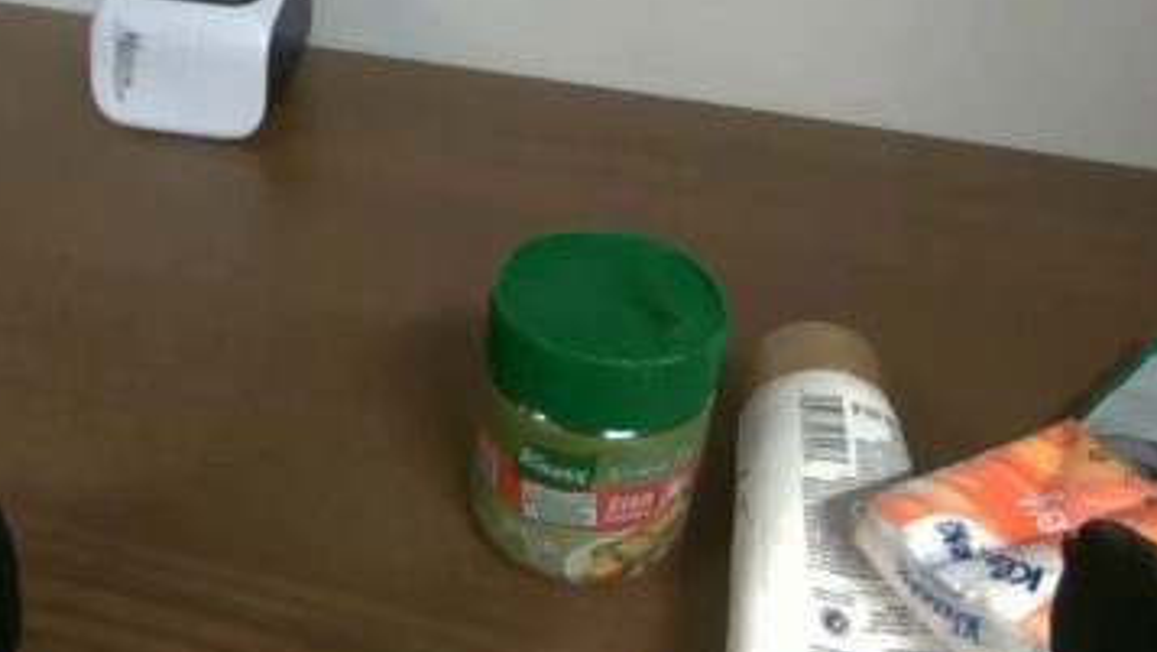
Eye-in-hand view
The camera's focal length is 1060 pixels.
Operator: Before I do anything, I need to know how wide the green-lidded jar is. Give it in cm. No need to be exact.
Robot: ~6 centimeters
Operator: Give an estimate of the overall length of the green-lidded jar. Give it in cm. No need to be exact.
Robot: ~10 centimeters
